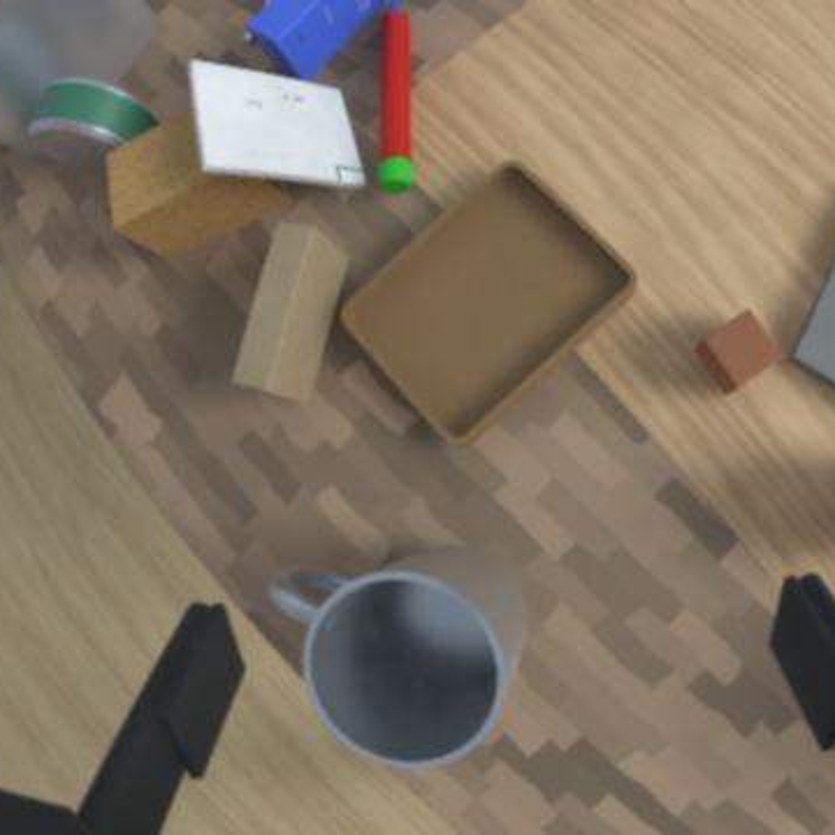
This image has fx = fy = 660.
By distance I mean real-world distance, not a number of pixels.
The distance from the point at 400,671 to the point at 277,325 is 18.2 cm.
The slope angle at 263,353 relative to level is 2 degrees.
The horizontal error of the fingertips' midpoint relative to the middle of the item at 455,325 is 12.2 cm.
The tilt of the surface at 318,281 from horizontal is 90 degrees.
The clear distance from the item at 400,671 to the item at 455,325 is 5.0 cm.
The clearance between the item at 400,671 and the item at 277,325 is 8.1 cm.
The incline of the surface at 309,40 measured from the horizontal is 90 degrees.
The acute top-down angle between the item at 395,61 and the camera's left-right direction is 87 degrees.
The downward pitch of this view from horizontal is 75 degrees.
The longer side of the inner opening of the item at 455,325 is 11.8 cm.
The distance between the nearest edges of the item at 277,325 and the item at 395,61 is 4.1 cm.
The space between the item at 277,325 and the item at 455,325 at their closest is 1.1 cm.
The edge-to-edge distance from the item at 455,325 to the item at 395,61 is 2.8 cm.
